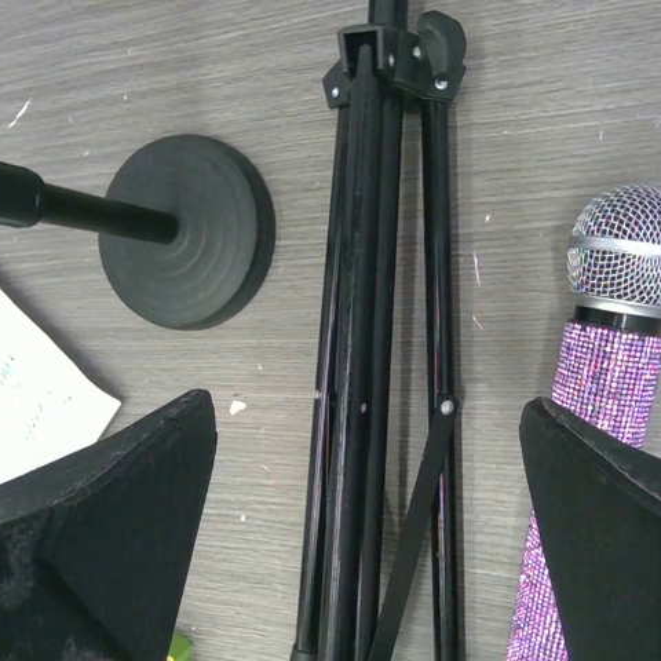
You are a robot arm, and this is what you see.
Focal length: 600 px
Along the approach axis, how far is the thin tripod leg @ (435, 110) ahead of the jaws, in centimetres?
That'd be 17.7 cm.
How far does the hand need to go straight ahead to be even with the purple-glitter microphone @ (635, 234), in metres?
Something like 0.090 m.
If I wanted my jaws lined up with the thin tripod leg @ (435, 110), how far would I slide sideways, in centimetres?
Maybe 3.0 cm to the right.
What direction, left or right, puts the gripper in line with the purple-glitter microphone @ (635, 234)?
That's right.
